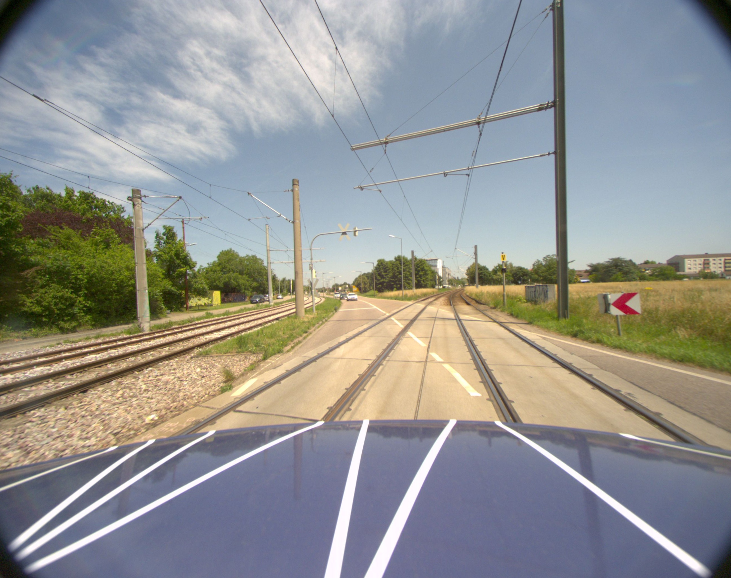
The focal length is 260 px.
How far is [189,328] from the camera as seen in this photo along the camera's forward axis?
1495 centimetres

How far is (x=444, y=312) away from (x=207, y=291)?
28.1 m

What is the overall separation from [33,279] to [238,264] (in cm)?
5134

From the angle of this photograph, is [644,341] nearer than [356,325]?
Yes

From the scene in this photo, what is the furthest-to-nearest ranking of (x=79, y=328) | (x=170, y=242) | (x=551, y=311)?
(x=170, y=242), (x=79, y=328), (x=551, y=311)

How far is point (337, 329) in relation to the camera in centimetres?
1086

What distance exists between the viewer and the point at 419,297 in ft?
120

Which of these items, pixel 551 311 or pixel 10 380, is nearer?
pixel 10 380

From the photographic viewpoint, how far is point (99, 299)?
17058 millimetres

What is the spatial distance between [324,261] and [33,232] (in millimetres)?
24957

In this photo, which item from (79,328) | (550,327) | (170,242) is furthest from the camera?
(170,242)

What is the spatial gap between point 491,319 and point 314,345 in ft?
33.5

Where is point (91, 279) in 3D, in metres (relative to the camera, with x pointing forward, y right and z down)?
(16.43, -17.64, -0.78)

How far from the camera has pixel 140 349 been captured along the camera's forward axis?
370 inches

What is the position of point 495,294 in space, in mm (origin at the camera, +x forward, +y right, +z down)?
(20949, 10459, 234)

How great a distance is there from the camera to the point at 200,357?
657cm

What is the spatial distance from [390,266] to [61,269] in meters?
67.1

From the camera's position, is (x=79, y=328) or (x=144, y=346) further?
(x=79, y=328)

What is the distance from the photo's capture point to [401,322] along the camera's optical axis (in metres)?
13.6

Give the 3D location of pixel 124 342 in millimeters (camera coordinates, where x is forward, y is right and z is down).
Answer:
(10920, -10300, 2141)

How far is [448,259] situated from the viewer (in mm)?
38302

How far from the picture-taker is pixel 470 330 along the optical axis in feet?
34.3

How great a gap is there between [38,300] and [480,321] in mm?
23268
